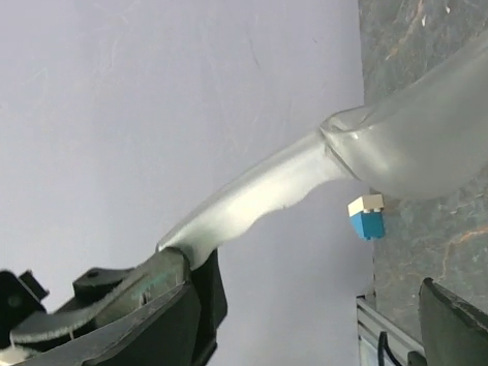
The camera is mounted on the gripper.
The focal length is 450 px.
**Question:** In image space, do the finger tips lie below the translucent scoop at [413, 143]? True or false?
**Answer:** true

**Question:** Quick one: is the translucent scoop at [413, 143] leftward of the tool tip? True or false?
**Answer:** false

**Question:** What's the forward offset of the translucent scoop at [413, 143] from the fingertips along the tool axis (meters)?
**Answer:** 0.037

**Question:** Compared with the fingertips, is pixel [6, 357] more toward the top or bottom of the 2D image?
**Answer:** bottom

